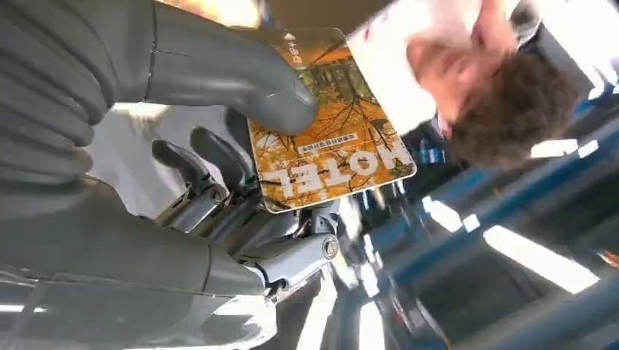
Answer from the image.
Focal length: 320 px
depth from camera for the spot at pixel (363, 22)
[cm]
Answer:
25.3 cm
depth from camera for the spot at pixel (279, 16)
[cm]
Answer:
28.1 cm
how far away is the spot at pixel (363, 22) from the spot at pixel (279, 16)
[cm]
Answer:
7.8 cm
